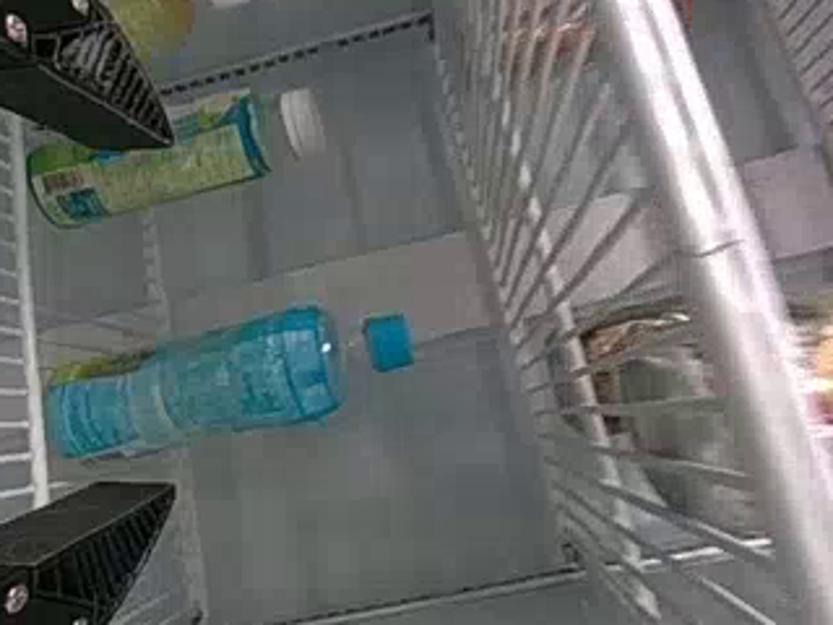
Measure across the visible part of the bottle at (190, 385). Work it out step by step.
Actual size ~ 19.8 cm
Edge pixels: (46, 412), (410, 345)
Apparent size = sqrt((410 - 46)**2 + (412 - 345)**2) = 370 px
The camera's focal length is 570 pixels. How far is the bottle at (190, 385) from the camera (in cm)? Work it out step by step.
Depth = focal length * actual size / apparent size = 570 * 19.8 / 370 = 30.5 cm
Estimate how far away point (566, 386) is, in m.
0.30
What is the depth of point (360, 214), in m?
0.51
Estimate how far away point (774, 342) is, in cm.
10.5
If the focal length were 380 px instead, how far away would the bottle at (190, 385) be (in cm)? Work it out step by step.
Depth = focal length * actual size / apparent size = 380 * 19.8 / 370 = 20.3 cm
